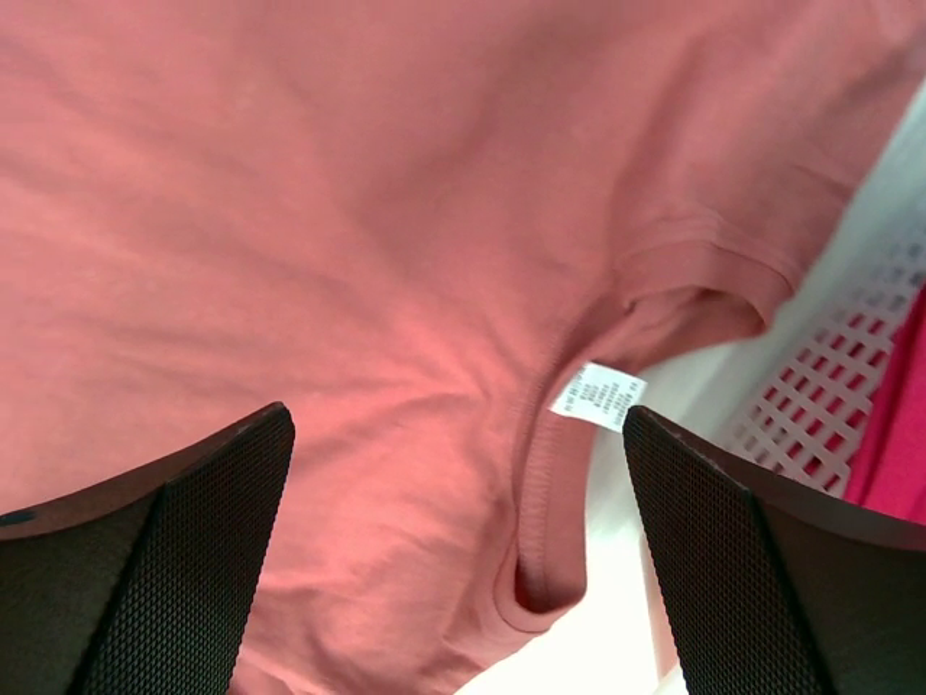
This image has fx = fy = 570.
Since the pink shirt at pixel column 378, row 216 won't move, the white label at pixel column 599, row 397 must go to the left in the image to meet it.
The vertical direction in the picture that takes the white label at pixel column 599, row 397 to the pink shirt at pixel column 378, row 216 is up.
